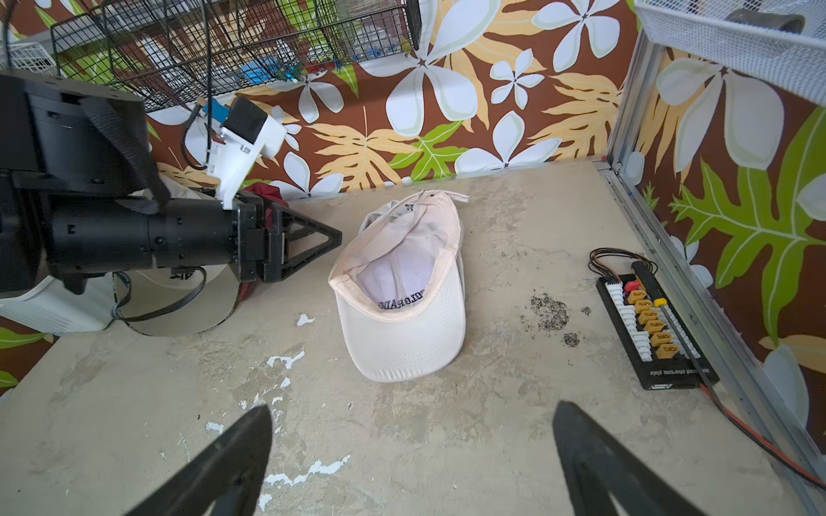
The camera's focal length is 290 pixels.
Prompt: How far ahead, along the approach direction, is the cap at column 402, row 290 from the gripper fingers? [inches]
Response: 13.3 in.

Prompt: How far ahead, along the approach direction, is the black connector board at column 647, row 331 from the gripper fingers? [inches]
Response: 8.3 in.

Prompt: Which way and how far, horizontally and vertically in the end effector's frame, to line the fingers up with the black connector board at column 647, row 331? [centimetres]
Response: Right: 28.0 cm, then down: 14.0 cm.

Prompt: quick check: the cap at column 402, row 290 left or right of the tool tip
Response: Left.

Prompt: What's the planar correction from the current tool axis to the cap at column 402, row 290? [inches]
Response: Left: 0.7 in, then down: 6.6 in.

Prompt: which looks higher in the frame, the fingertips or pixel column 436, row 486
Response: The fingertips.

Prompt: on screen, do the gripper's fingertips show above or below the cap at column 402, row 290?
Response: Below.

